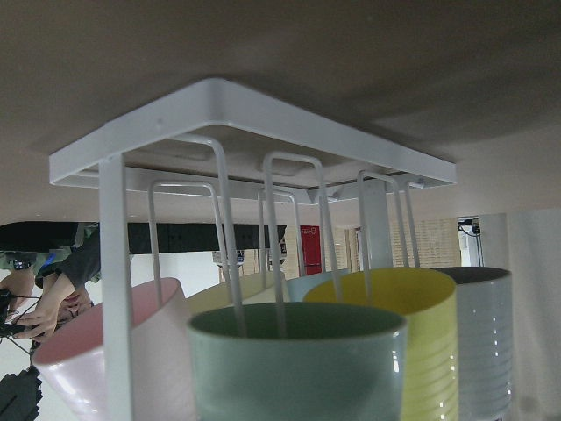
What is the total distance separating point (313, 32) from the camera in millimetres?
104

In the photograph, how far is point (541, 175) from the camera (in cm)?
37.0

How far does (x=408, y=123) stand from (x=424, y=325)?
0.089 m

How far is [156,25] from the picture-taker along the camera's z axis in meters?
0.097

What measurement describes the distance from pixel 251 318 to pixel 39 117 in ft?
0.366

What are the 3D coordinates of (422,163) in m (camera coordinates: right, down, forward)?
(0.085, -0.030, 0.246)

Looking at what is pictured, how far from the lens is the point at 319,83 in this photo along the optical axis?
13.6cm

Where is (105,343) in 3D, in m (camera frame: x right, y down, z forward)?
(-0.068, 0.051, 0.158)

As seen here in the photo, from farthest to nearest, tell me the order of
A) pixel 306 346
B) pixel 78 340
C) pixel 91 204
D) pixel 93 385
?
1. pixel 91 204
2. pixel 78 340
3. pixel 93 385
4. pixel 306 346

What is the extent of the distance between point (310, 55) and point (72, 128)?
106 millimetres

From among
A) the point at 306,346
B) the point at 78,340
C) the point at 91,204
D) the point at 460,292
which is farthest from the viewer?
the point at 91,204

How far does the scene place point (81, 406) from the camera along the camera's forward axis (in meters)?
0.183

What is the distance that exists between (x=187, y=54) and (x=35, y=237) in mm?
511

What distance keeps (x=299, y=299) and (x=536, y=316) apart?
1.346 m

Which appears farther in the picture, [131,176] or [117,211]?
[131,176]

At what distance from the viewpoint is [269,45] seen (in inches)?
4.28

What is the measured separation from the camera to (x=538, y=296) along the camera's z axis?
1321 millimetres

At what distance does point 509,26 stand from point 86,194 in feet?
1.009

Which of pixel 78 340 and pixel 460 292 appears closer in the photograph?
pixel 78 340

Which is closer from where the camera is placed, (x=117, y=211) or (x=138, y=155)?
(x=117, y=211)

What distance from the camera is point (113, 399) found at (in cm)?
15.3

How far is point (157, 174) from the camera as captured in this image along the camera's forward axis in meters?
0.251

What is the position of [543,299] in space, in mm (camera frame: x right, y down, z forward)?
(848, 279, 1310)
